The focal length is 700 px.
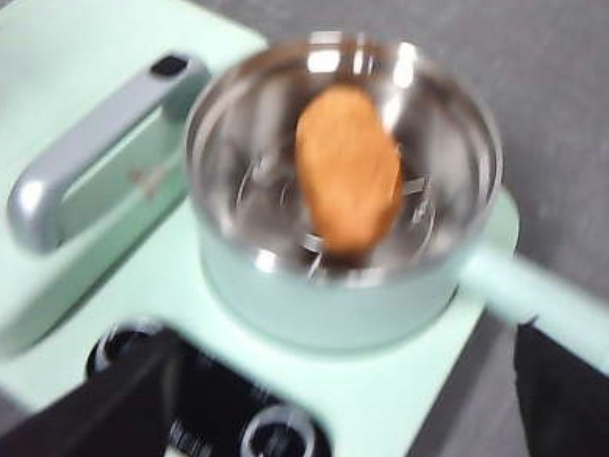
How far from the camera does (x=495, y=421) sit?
412mm

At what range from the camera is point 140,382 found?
4.13 inches

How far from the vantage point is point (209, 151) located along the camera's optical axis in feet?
1.160

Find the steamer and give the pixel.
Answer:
[348,262]

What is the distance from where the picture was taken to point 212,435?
0.348 metres

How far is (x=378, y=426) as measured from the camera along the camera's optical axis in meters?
0.353

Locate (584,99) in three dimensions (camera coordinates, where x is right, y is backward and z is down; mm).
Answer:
(226, -553, -104)

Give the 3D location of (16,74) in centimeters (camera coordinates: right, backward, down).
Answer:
(-17.2, -43.1, -9.3)

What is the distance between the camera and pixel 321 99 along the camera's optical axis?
14.36 inches

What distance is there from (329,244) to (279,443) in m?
0.095

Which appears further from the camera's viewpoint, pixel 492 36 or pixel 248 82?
pixel 492 36

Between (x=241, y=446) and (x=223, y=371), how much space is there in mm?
45

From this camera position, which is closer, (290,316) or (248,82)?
(290,316)

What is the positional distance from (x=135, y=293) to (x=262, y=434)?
0.108 metres

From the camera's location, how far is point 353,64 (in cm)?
37.9

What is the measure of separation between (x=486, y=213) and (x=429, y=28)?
1.060 feet

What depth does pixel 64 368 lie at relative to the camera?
1.203 ft

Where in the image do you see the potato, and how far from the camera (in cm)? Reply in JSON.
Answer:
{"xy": [348, 166], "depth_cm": 33.5}
